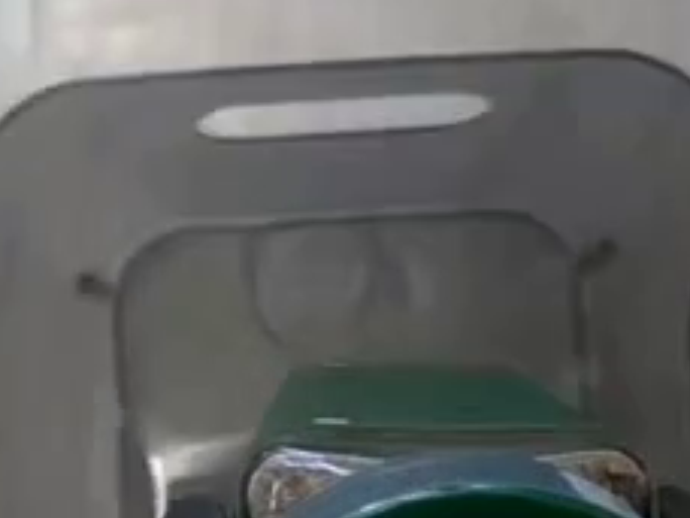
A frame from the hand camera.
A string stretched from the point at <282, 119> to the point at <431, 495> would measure 19.6 centimeters.
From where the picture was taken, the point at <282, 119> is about 25.6 centimeters away.
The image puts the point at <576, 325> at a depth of 24.8 centimeters.
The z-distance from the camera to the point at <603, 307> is 24.9 centimeters.
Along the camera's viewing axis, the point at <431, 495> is 6.8 centimeters out.
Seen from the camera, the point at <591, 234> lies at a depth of 25.1 centimeters.
